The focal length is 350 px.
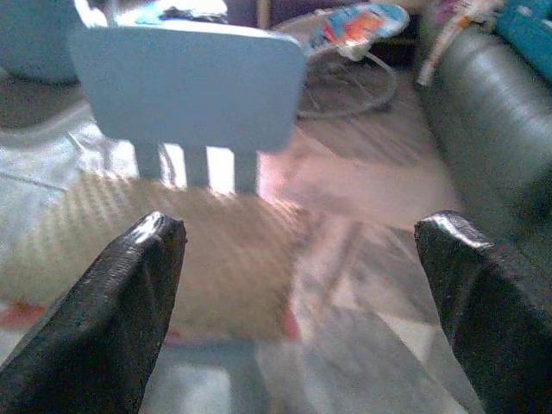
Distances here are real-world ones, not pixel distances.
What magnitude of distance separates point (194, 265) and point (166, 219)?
40.7 centimetres

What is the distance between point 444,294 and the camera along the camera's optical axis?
0.088 metres

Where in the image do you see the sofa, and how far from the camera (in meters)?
[483, 129], 0.926 meters

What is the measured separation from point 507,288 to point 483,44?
124.3 cm

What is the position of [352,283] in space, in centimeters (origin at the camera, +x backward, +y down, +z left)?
(-93.8, 21.4, -19.9)

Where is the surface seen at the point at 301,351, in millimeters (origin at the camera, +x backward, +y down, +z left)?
(-809, 342, -55)

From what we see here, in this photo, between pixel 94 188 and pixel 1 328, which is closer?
pixel 1 328

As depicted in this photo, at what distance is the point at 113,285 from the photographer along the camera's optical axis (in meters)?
0.065

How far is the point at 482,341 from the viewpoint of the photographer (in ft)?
0.243

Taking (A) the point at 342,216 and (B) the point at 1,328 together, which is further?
(A) the point at 342,216

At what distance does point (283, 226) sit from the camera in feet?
1.774

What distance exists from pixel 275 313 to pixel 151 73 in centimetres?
41.3

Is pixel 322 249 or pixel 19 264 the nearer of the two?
pixel 19 264

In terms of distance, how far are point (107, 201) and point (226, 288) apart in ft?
0.878

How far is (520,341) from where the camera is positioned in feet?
0.209

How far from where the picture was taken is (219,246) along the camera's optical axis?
0.506m

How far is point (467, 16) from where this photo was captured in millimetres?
1163

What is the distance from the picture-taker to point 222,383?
2.485 feet
